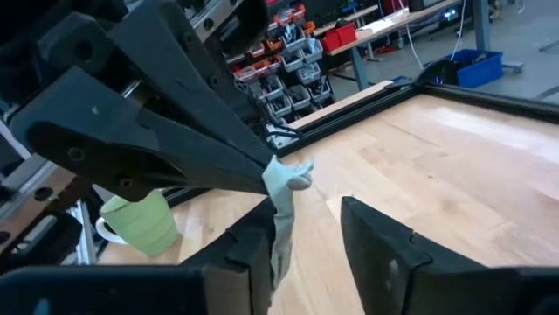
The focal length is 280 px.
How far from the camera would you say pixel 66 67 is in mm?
100

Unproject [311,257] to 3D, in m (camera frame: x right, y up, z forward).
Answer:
(0.035, -0.113, 0.322)

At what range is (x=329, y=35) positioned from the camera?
198.1 cm

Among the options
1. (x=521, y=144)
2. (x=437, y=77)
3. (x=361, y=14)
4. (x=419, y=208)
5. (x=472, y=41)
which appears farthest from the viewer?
(x=361, y=14)

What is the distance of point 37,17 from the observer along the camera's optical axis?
0.106 meters

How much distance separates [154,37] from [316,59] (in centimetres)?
204.5

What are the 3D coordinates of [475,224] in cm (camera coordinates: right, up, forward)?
(19.1, -6.5, 27.5)

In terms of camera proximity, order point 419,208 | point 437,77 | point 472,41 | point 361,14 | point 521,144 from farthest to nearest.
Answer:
point 361,14
point 472,41
point 437,77
point 521,144
point 419,208

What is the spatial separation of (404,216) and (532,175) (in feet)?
0.451

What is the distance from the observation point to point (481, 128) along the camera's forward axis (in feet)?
1.335

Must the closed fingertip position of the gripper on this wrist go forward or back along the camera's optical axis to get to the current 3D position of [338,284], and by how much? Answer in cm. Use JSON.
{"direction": "forward", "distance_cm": 16.9}

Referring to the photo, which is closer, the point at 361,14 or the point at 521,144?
the point at 521,144

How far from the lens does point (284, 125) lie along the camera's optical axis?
2.088 feet

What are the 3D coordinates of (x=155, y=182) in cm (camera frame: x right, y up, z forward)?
(-5.6, -1.1, 12.6)

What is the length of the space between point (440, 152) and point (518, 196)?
122 millimetres

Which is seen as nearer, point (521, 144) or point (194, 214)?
point (521, 144)

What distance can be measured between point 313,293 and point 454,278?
0.260m

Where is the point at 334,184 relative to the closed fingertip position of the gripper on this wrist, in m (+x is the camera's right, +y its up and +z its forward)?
(0.072, -0.021, 0.322)

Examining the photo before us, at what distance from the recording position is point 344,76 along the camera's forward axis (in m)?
3.692

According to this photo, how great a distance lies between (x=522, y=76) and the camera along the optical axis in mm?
2156

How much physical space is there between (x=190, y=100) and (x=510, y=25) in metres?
4.384

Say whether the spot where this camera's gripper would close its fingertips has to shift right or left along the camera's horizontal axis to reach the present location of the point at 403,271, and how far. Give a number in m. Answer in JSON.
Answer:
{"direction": "right", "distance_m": 0.017}

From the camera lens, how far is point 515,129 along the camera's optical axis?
374mm

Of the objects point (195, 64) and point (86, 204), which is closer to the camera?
point (195, 64)

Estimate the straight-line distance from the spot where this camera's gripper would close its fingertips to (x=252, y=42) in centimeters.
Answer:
10.8

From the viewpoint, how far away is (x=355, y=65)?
7.803 feet

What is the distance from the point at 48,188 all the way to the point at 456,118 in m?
0.517
